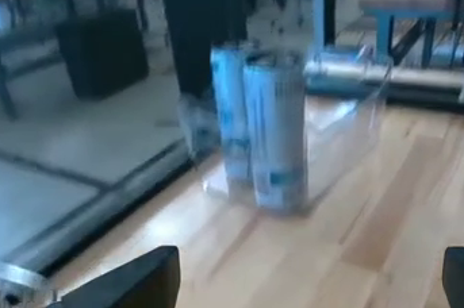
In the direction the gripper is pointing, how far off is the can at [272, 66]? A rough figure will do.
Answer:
0.31 m forward.
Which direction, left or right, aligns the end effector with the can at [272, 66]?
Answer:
Pretty sure it's left.
